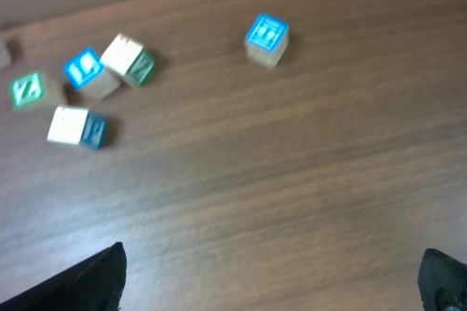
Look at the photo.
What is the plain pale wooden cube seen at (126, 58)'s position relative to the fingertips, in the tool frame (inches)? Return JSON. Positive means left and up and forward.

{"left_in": 5.4, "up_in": 1.3, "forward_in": 8.6}

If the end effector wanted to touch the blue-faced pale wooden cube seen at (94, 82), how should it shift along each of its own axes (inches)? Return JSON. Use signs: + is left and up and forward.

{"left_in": 6.6, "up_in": 0.5, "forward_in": 8.3}

